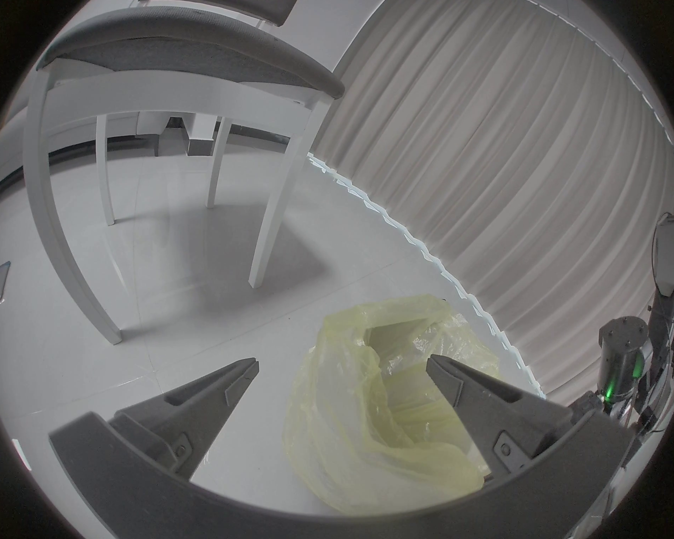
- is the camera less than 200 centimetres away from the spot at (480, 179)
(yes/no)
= Yes
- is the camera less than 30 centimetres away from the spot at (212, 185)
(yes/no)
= No
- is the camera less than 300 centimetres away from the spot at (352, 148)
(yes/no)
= Yes
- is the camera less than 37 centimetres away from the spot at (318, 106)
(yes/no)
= Yes
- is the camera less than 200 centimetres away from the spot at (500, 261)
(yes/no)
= Yes
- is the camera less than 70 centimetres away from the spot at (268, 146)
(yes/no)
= No
